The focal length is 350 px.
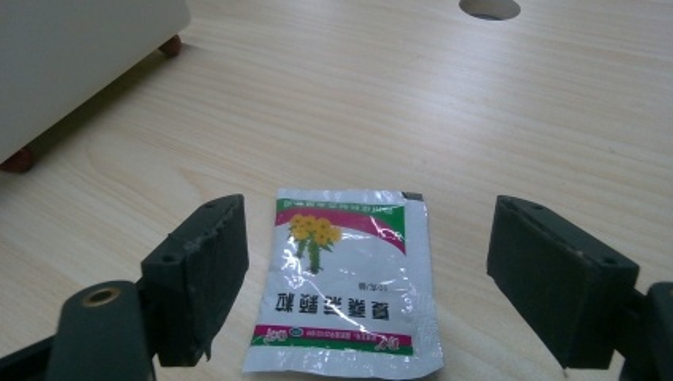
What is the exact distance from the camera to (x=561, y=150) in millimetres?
188

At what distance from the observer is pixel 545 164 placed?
0.597 ft

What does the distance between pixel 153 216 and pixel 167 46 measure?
0.466 ft

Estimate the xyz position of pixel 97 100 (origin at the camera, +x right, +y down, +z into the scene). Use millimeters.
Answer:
(-155, -58, 223)

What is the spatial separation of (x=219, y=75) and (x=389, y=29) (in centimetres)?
13.5

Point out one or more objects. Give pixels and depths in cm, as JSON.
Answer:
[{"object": "single loose sachet", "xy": [345, 278], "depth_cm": 13.6}]

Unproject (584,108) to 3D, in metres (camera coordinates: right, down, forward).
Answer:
(0.152, -0.050, 0.209)

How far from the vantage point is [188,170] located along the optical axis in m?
0.18

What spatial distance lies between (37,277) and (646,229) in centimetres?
27.3

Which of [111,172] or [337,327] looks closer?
[337,327]

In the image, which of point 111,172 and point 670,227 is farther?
point 111,172

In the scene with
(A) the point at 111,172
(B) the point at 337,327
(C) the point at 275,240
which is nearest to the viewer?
(B) the point at 337,327

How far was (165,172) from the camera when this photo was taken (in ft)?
0.60

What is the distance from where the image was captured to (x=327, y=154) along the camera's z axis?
190 millimetres

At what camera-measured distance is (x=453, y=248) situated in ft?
0.50

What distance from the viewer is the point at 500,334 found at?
0.13 metres

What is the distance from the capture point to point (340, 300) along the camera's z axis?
13.1 centimetres

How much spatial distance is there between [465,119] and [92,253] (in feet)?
0.68
